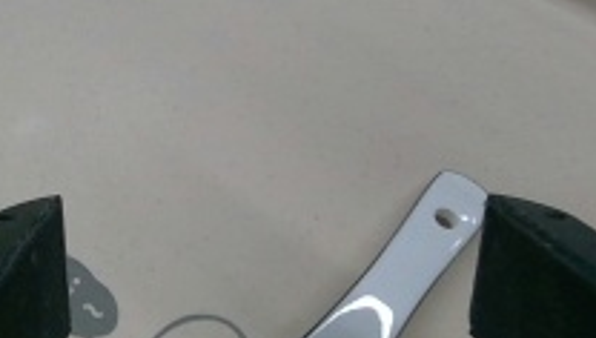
Is the spot at pixel [365, 244] less than 0.4 meters from the camera?
A: Yes
B: No
A
I'm trying to tell which is farther from the camera, the spot at pixel [511, 307] or the spot at pixel [222, 4].
A: the spot at pixel [222, 4]
B: the spot at pixel [511, 307]
A
How far does the spot at pixel [488, 141] sit from the spot at pixel [365, 244]?
A: 0.025 meters
B: 0.050 meters
B
